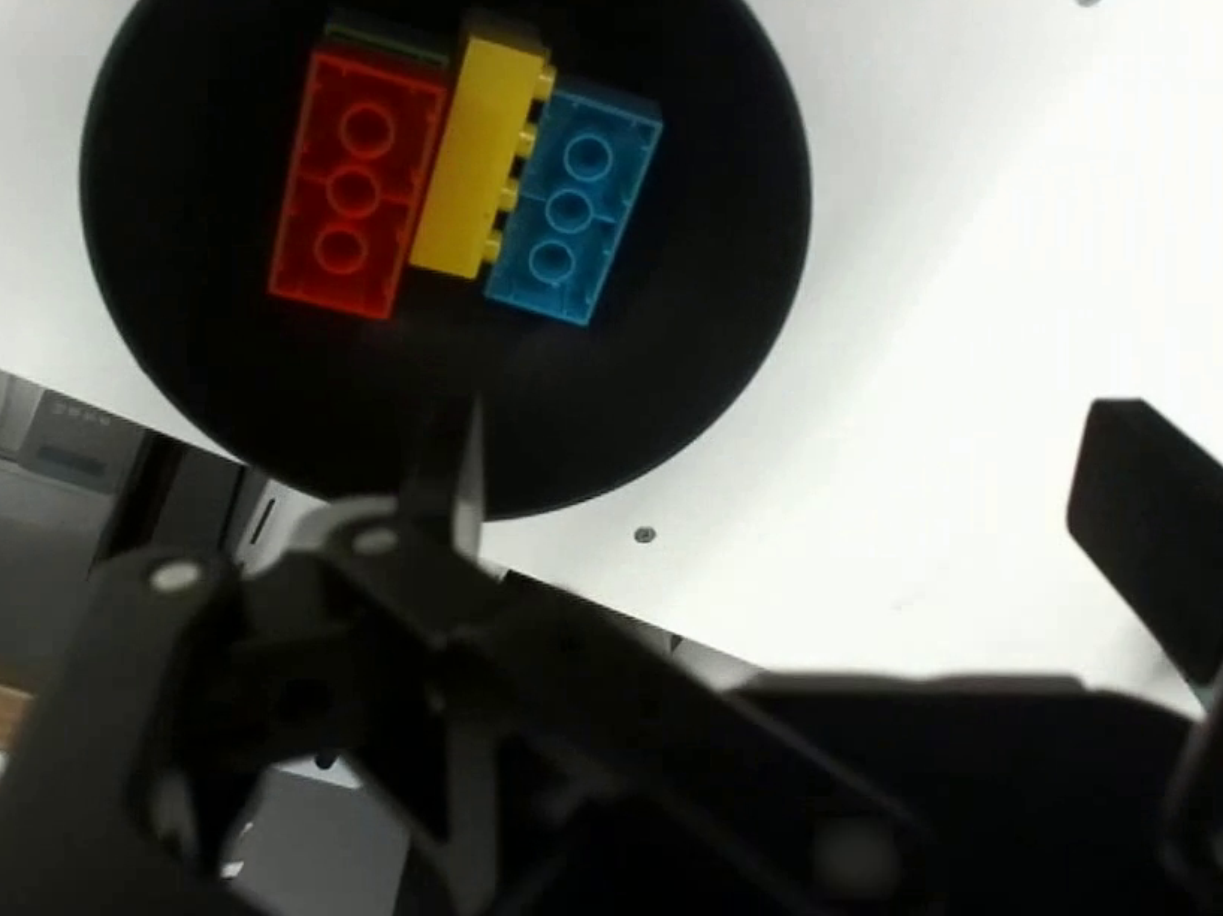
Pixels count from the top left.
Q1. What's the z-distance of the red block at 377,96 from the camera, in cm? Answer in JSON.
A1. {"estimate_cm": 26.6}

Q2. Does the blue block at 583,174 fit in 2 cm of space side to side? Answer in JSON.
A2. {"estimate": false}

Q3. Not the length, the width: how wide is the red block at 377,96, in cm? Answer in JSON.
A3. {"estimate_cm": 3.3}

